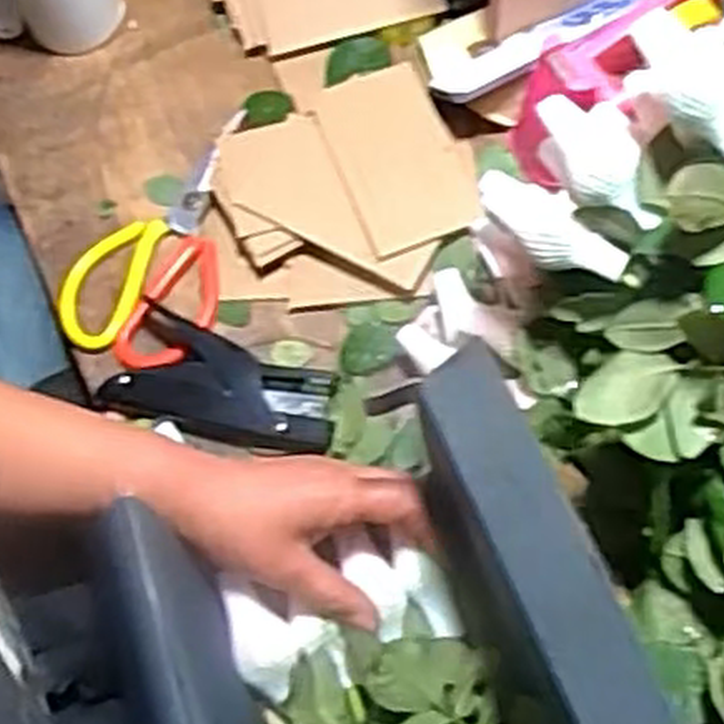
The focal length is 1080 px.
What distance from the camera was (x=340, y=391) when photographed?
0.706 metres

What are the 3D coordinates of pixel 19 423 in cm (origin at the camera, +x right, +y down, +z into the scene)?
(-17.4, 3.1, 55.8)

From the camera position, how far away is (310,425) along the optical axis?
70.3cm

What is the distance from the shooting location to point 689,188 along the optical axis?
0.464 metres

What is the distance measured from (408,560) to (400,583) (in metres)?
0.015

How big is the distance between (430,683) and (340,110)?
40.6 centimetres

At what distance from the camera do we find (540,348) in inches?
24.48

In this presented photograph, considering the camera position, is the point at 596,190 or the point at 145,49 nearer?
the point at 596,190

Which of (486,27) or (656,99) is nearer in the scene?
(656,99)

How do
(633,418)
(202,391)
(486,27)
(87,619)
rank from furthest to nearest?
1. (486,27)
2. (202,391)
3. (87,619)
4. (633,418)

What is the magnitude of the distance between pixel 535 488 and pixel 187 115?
0.466m

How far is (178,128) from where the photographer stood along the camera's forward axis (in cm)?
81.9

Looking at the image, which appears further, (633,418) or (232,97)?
(232,97)

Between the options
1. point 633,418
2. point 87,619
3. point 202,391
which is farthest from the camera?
point 202,391

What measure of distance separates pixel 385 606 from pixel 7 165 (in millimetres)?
444

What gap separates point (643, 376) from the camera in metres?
0.514

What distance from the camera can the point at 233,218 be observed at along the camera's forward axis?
0.749 metres

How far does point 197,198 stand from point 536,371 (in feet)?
0.971

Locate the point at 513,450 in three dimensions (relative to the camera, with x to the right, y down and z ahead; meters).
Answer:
(0.069, 0.040, 0.496)

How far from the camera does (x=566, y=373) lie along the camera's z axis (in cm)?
61.5

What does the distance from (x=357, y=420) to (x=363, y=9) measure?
0.321 meters

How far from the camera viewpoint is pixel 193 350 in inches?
28.25

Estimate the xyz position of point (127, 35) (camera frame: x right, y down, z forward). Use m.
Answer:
(-0.188, -0.261, 0.853)
